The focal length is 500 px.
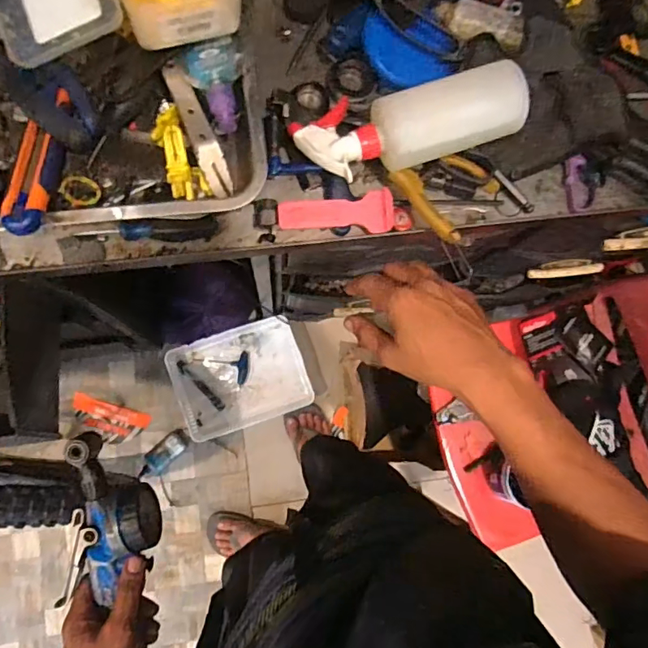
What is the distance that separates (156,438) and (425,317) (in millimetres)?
1092

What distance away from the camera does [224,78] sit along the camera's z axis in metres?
0.444

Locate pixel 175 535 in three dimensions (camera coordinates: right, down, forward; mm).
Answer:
(-384, 548, 1304)

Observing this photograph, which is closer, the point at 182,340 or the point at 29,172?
the point at 29,172

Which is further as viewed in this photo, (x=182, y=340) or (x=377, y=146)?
(x=182, y=340)

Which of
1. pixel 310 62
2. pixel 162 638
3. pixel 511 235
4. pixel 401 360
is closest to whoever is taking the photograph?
pixel 401 360

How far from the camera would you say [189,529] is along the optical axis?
1.302 metres

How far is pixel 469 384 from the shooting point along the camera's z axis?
1.285ft

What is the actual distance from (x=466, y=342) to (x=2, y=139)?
0.448 metres

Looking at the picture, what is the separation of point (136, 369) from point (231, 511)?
44.7cm

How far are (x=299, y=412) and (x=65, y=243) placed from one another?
2.962 ft

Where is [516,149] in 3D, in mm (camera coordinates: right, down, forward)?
(215, -195, 563)

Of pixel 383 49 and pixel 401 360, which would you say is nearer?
pixel 401 360

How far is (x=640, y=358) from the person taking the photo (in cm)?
99.6

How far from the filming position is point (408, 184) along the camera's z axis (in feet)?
1.708

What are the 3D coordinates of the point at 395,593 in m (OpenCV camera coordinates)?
(0.047, 0.178, 0.333)

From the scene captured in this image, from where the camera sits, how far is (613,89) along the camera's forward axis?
1.805 feet

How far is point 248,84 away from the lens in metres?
0.457

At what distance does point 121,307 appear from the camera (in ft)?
3.805

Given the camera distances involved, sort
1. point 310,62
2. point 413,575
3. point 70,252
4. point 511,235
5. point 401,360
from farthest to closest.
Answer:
point 511,235 > point 310,62 > point 70,252 > point 401,360 > point 413,575

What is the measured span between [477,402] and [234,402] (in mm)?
1021

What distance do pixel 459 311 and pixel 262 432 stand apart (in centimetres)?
100.9

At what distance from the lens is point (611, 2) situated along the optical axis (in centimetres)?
60.1
